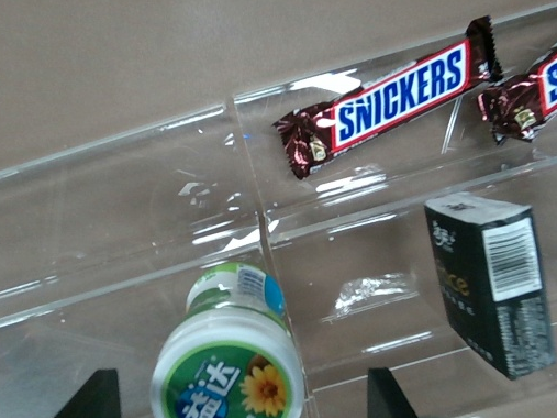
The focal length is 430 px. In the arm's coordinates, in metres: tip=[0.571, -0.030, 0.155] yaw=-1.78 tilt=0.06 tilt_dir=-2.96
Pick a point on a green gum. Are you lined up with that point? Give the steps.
Green gum: pixel (230, 375)
Where the gripper would land: (247, 372)
Error right in the picture ≈ -0.006 m
Error up in the picture ≈ 0.004 m
Picture right, in the arm's axes = (cos(yaw), sin(yaw)) = (cos(-1.78), sin(-1.78)) = (-0.208, -0.978)
Picture up, in the arm's axes = (-sin(yaw), cos(yaw)) = (0.978, -0.208)
Move = error right · picture right + error up · picture up = -0.006 · (-0.208, -0.978) + 0.004 · (0.978, -0.208) = (0.005, 0.005) m
New position = tip + move = (0.571, -0.030) + (0.005, 0.005) = (0.576, -0.025) m
Length of the move = √(0.005² + 0.005²) = 0.007 m
Lined up (within 0.02 m)? 0.007 < 0.02, so yes
